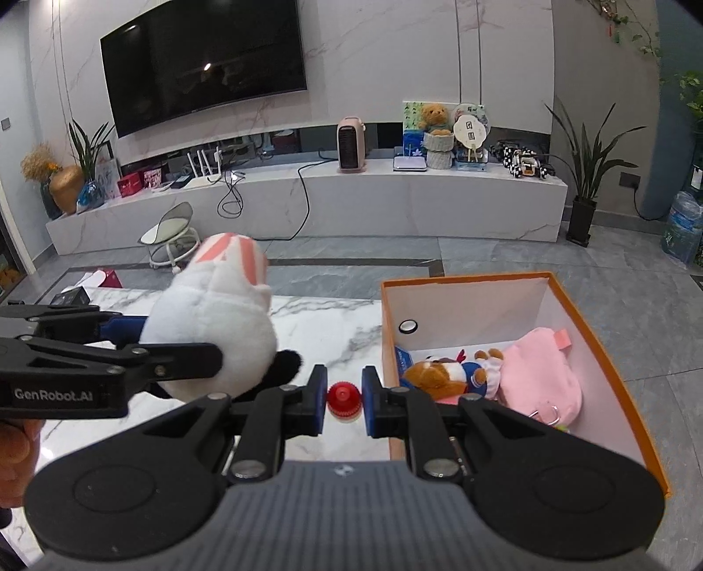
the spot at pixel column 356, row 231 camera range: 1.51 meters
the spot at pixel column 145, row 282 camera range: 1.40 meters
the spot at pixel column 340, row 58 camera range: 1.24 meters
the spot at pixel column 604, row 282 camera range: 1.10 meters
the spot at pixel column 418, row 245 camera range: 1.42 meters
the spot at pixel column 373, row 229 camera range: 1.49 meters
